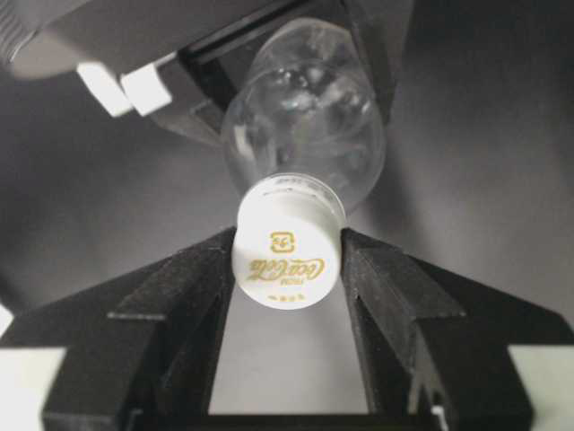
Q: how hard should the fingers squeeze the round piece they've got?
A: Lightly, so it doesn't deform or pop out
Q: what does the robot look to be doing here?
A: Gripping a white printed bottle cap between its two fingers.
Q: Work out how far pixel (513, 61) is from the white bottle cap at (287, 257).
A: ~211 mm
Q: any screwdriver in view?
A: No, none visible
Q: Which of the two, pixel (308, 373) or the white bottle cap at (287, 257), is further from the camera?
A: pixel (308, 373)
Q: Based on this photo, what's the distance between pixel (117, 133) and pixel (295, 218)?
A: ~222 mm
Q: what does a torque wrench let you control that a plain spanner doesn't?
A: How tightly the fastener is turned
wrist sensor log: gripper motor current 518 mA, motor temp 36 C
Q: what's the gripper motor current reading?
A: 518 mA
